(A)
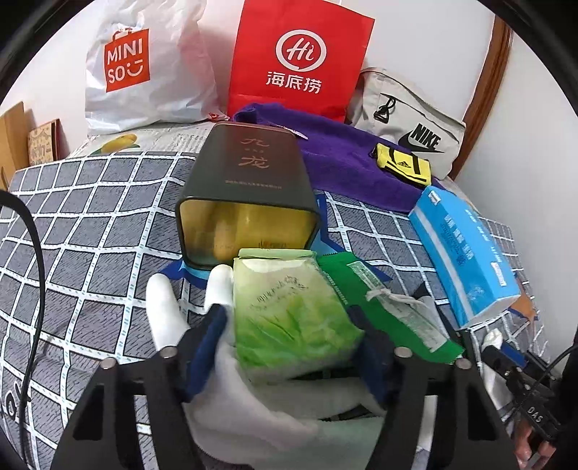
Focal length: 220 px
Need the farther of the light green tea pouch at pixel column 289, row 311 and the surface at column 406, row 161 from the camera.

surface at column 406, row 161

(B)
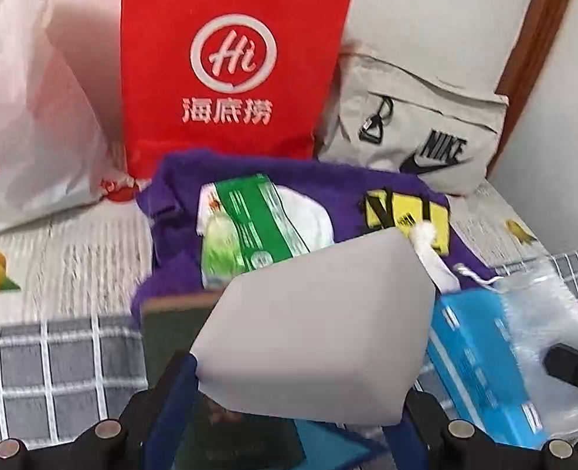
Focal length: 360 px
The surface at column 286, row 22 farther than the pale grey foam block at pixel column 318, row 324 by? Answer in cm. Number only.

22.9

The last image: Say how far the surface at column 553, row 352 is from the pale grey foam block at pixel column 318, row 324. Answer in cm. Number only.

15.1

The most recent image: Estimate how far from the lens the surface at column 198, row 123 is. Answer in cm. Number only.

37.3

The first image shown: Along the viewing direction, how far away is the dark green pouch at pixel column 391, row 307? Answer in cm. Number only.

11.8

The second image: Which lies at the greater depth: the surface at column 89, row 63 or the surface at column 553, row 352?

surface at column 89, row 63

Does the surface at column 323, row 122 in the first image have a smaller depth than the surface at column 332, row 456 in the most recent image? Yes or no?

No

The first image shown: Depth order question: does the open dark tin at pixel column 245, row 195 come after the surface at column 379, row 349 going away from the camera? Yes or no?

Yes

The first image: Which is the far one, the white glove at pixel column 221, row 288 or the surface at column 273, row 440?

white glove at pixel column 221, row 288

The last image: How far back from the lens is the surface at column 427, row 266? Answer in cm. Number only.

35.9

